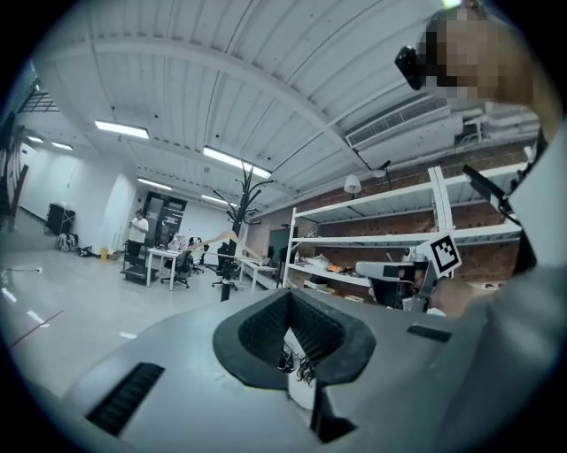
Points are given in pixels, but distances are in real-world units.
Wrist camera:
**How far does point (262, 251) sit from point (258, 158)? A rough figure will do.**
It's about 2.9 m.

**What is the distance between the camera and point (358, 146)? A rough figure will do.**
1.5 m or so.

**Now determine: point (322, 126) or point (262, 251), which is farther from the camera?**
The more distant is point (262, 251).

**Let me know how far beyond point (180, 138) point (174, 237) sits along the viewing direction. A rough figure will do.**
About 1.0 m further away.

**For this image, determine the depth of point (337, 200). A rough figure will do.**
That's 2.5 m.

